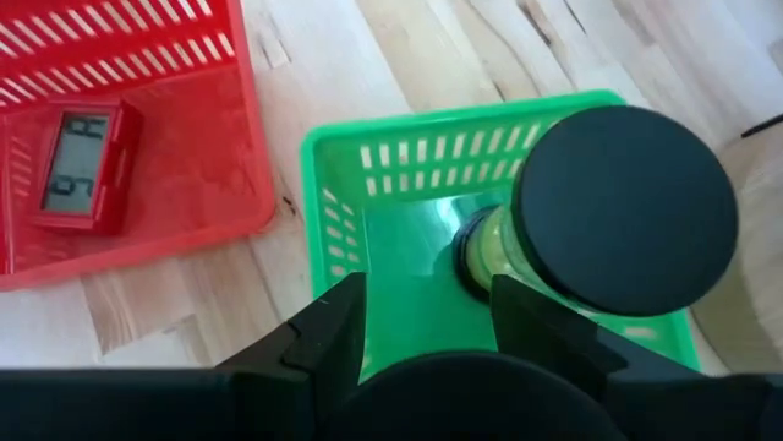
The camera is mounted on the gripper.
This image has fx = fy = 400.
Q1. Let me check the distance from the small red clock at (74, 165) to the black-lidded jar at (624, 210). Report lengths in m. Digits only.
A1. 0.22

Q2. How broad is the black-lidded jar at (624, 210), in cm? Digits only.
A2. 4

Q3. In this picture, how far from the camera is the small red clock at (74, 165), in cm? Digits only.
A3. 18

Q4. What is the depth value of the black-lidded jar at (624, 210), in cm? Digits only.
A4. 8

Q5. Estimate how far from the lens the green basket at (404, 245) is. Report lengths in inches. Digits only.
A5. 7

